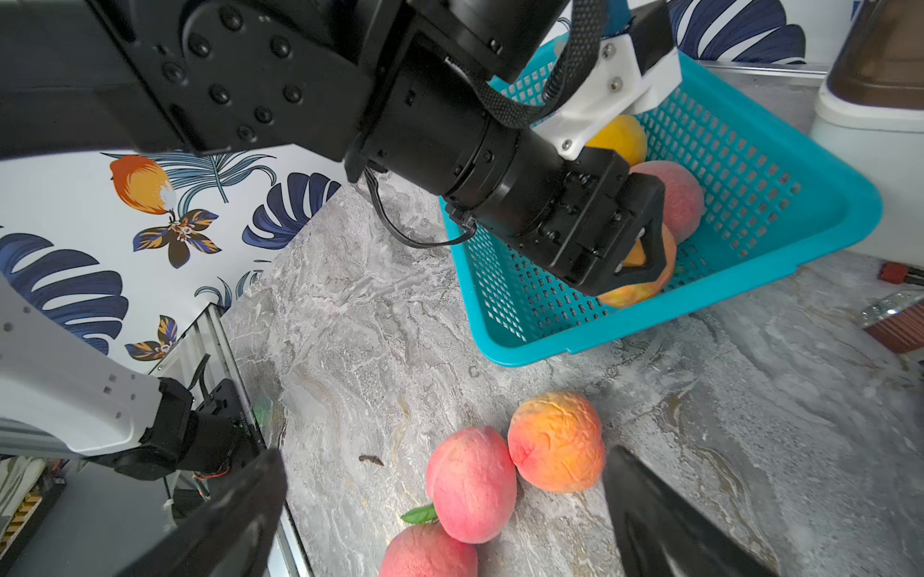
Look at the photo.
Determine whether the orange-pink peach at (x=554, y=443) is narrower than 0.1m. Yes
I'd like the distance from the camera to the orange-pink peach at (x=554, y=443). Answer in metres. Its depth is about 0.233m.
